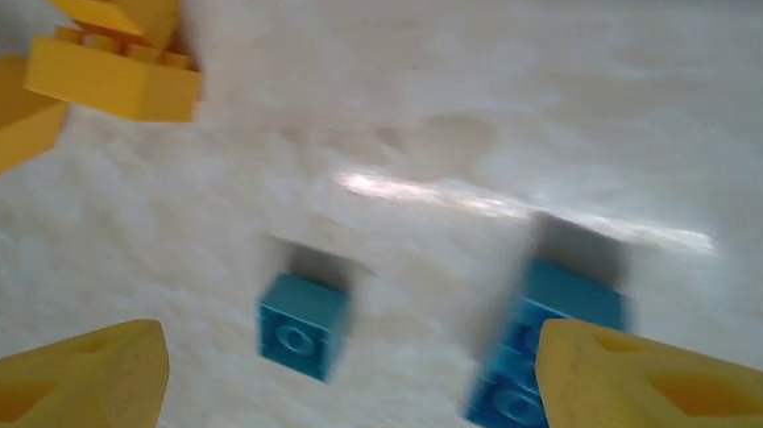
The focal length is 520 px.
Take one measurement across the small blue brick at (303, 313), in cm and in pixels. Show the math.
Actual span ~ 3.6 cm
Edges: (287, 365), (314, 283)
Apparent span = sqrt((314 - 287)**2 + (365 - 283)**2) = 86 px
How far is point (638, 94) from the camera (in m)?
0.137
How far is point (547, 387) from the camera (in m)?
0.090
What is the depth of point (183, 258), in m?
0.244
